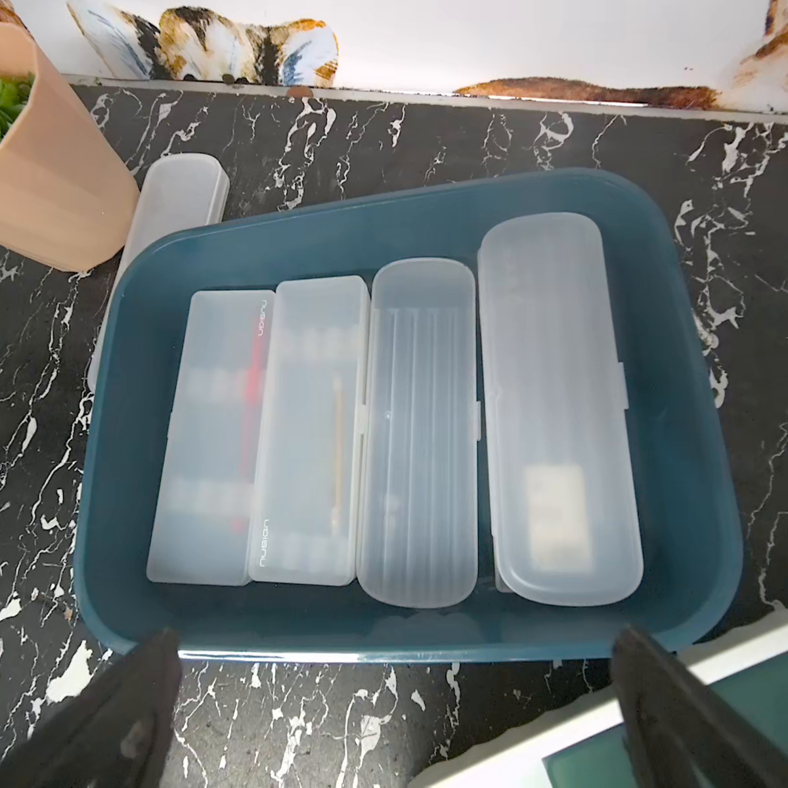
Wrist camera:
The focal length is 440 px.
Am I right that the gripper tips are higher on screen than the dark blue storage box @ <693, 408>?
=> no
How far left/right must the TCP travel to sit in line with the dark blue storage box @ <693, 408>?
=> 14.7 cm to the right
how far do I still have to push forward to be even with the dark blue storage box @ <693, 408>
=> 13.4 cm
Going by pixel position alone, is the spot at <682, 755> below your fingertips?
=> yes
